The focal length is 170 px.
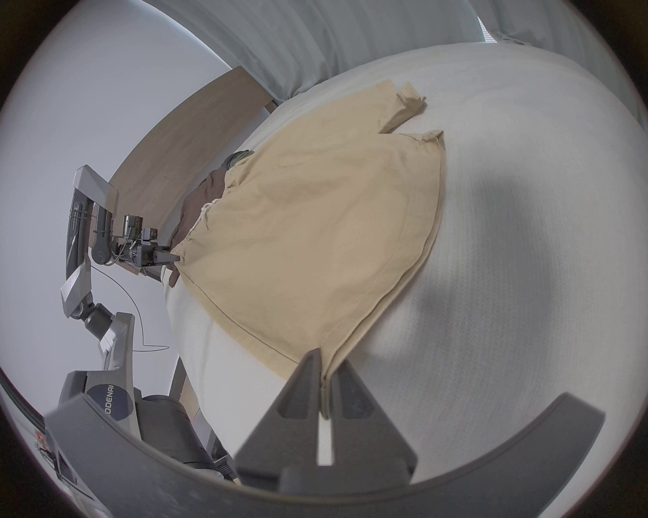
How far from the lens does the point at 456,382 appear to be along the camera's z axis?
0.06 m

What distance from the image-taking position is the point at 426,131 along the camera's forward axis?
14.7 cm

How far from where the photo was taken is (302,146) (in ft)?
0.80

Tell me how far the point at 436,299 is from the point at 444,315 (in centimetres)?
1.0

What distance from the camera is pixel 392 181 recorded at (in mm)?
132

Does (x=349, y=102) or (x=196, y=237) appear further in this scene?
(x=196, y=237)

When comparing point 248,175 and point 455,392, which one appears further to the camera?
point 248,175

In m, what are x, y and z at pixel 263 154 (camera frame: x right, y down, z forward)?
(-0.128, -0.225, 0.330)

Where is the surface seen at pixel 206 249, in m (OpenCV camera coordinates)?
(-0.209, -0.018, 0.277)

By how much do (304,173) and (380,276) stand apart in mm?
136

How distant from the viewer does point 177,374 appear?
81.2cm

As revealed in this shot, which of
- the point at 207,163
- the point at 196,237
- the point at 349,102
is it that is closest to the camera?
the point at 349,102

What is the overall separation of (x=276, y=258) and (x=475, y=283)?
15.7 cm

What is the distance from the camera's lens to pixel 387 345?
93 mm

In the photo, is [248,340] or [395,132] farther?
[395,132]

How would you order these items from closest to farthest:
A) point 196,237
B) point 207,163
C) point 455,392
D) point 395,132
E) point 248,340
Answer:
1. point 455,392
2. point 248,340
3. point 395,132
4. point 196,237
5. point 207,163

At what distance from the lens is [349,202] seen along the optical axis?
145 millimetres

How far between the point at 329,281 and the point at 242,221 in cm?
17.8

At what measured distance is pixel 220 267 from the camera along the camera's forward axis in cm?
22.2

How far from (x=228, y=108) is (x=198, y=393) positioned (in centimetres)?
141.7

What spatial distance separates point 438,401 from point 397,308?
0.06 m

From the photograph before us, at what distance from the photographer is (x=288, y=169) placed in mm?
196

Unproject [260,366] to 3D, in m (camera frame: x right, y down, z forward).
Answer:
(-0.055, 0.094, 0.134)
